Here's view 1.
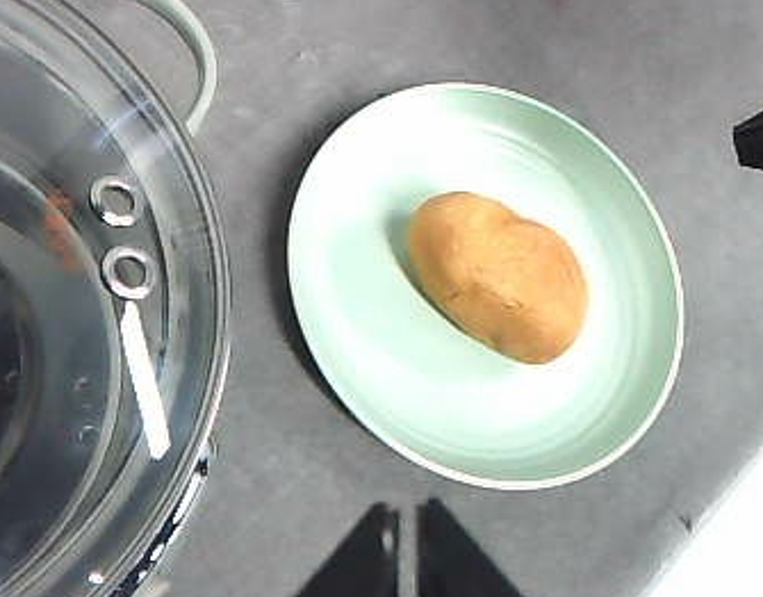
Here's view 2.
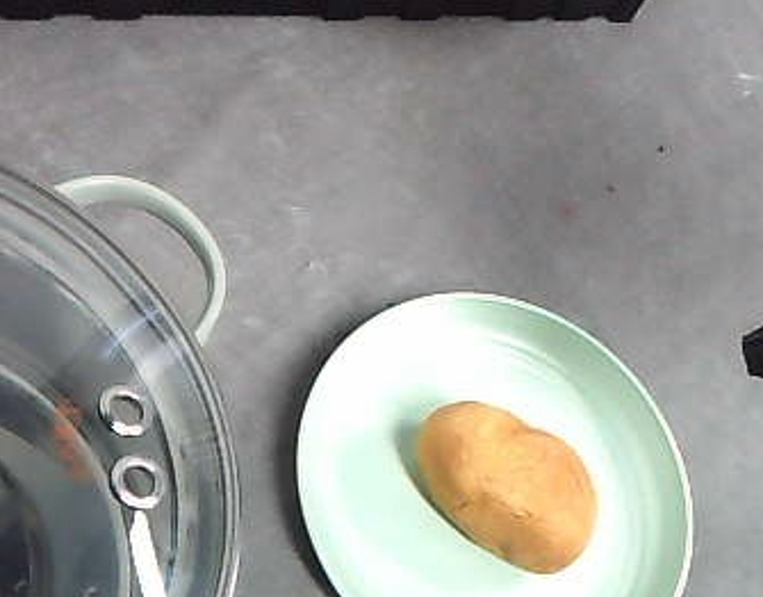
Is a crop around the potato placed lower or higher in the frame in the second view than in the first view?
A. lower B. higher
A
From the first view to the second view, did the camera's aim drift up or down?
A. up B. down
A
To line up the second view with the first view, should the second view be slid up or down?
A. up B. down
A
